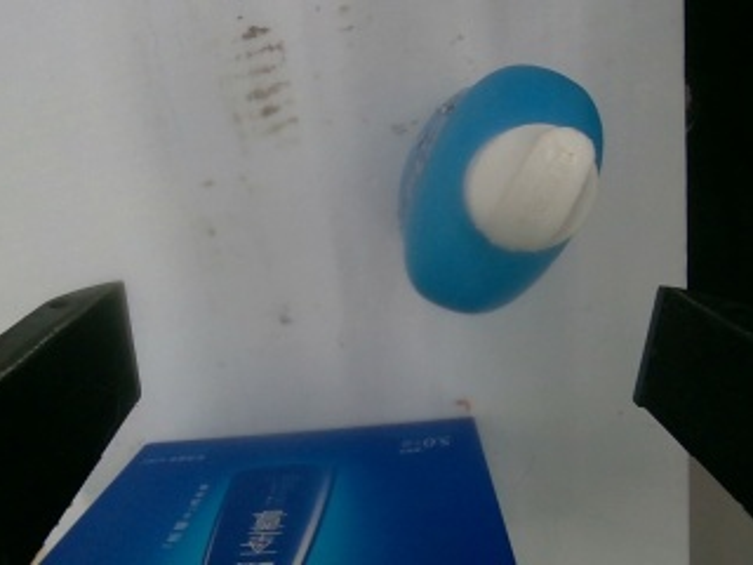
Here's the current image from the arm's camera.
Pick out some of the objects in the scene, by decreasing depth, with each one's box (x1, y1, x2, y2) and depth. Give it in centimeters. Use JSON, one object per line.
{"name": "blue box", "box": [45, 419, 515, 565], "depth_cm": 28.7}
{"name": "blue bottle", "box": [400, 66, 602, 313], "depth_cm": 12.7}

